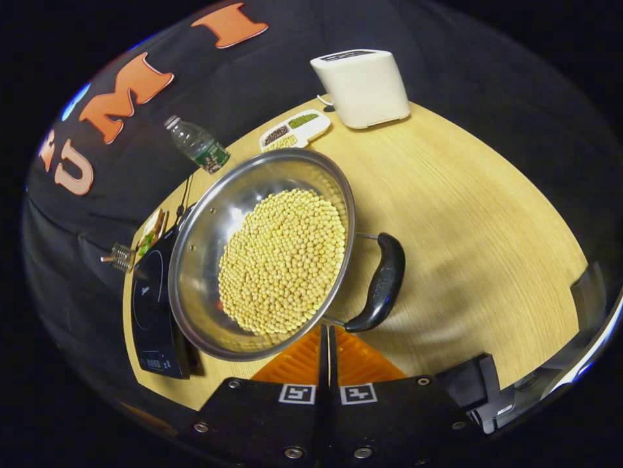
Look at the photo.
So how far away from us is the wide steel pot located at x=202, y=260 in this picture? 27.6 cm
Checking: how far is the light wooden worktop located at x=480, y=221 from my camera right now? 16.5 cm
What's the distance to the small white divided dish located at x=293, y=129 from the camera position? 40.7 cm
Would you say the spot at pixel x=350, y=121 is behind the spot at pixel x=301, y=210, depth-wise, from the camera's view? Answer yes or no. yes
